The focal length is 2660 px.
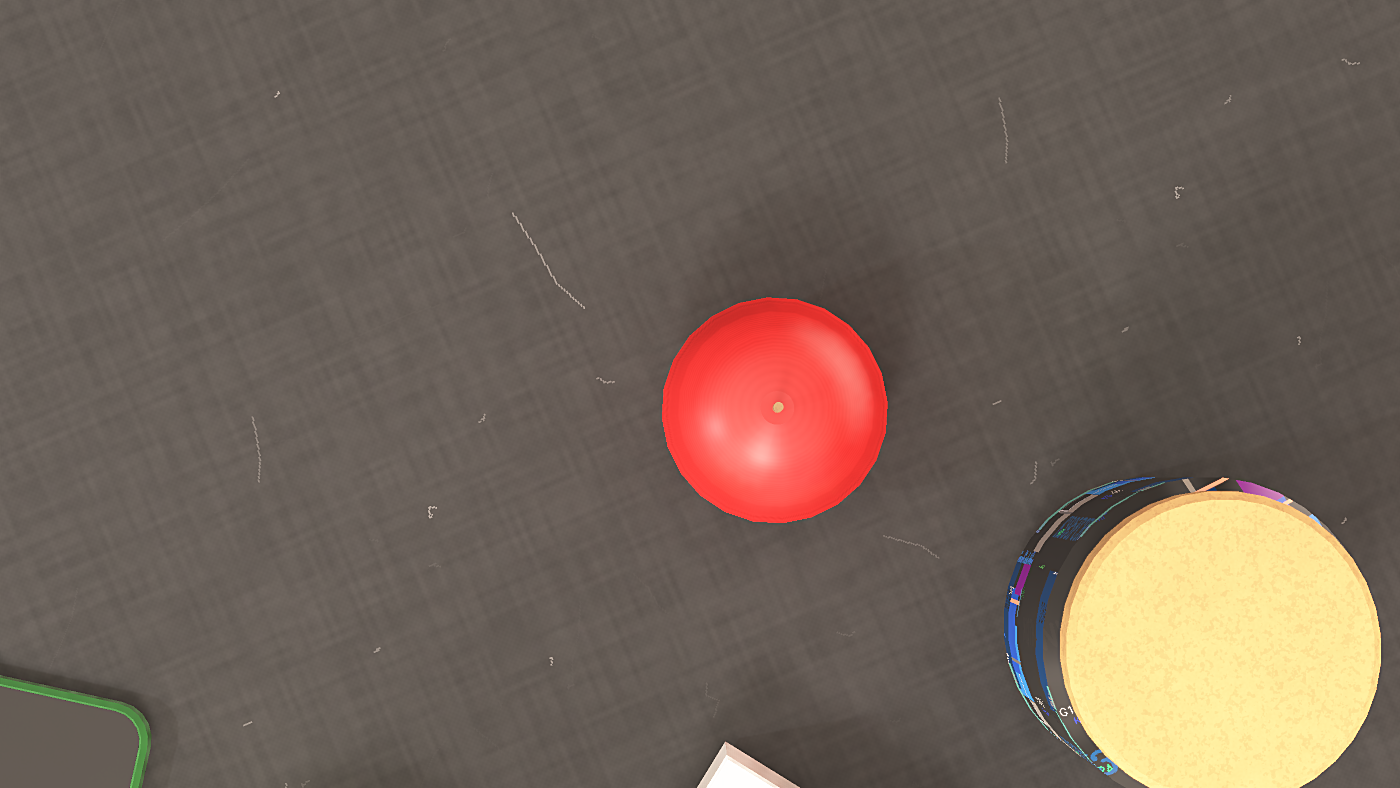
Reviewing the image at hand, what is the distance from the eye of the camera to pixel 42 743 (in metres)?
0.727

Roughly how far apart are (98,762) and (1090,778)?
27.3 cm

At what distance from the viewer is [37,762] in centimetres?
72.7

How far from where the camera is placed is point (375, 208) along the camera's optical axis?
2.428 ft

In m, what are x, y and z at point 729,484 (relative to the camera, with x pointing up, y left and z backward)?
(-0.024, -0.008, -0.692)

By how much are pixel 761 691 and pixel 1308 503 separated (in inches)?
6.31

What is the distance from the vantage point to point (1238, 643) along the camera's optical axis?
2.058 feet

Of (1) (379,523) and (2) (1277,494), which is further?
(1) (379,523)

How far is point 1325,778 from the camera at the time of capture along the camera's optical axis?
735mm

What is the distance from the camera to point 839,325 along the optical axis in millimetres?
700

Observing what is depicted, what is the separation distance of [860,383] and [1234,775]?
0.141m

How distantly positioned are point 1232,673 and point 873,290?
16.6 cm

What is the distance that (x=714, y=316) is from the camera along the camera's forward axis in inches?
27.79

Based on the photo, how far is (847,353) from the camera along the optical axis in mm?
693

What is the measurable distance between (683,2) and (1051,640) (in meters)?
0.214

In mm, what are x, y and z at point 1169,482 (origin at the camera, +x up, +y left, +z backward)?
(-22, -114, -648)

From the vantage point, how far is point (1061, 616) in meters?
0.644

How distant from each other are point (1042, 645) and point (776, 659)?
0.109 m

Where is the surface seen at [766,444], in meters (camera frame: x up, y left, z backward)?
(-0.013, -0.017, -0.684)

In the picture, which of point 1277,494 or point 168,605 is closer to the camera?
point 1277,494

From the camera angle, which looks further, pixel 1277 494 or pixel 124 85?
pixel 124 85
